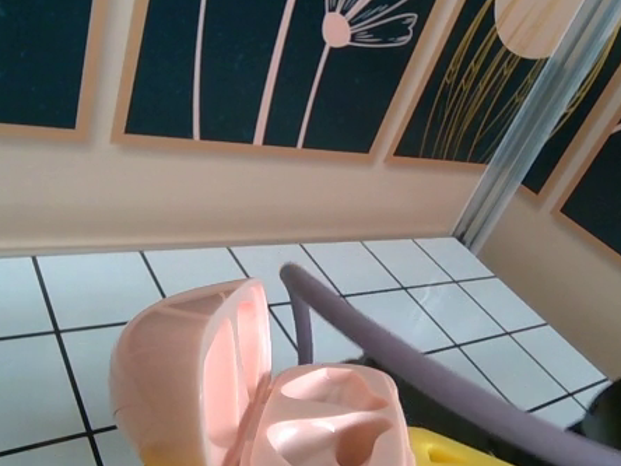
How far back from the lens is the point at column 509, row 129?
(1) 827mm
(2) 1548mm
Answer: 1
How far back from the lens is the point at column 409, row 223?
(1) 1649mm
(2) 836mm
Answer: 2
How far back from the lens is the point at column 326, row 163?
(1) 310mm
(2) 675mm
Answer: 2
How far back from the lens is the point at column 91, row 407?
(1) 396mm
(2) 116mm
(3) 214mm
Answer: 1
How far back from the lens is the point at column 290, row 144?
(1) 1175mm
(2) 630mm
Answer: 2
How far back from the lens is the point at column 490, row 11?
(1) 352mm
(2) 665mm
Answer: 2
